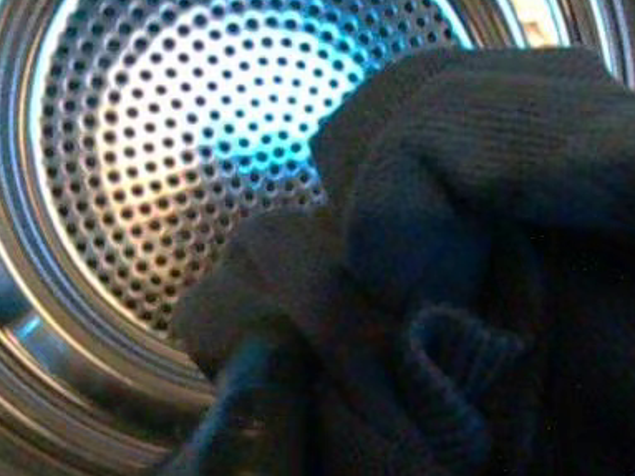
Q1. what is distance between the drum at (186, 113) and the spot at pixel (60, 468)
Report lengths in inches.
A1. 9.8 in

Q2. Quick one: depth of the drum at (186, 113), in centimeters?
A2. 48.9 cm

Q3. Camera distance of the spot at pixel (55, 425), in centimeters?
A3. 44.3 cm

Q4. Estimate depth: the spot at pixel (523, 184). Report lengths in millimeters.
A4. 61 mm

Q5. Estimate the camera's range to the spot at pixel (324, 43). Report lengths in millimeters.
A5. 491 mm

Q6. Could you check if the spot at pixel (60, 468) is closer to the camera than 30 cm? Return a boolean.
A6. False

